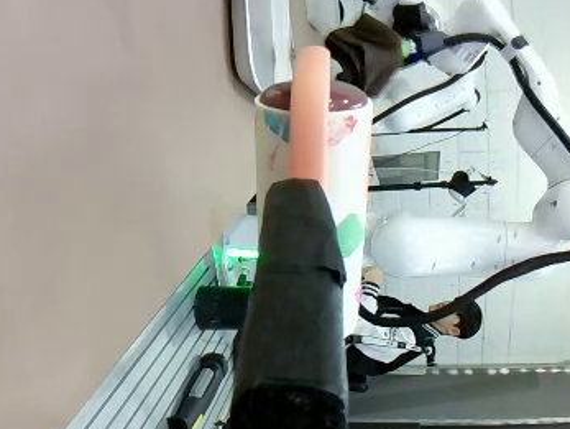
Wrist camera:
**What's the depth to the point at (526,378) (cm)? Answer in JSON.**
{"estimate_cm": 439.6}

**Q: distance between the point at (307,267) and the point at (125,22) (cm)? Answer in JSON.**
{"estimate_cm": 43.5}

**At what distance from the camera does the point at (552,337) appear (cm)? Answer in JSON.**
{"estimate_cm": 434.8}

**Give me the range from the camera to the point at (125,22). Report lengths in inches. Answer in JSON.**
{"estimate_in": 19.3}

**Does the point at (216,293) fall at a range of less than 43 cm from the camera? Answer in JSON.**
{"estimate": false}

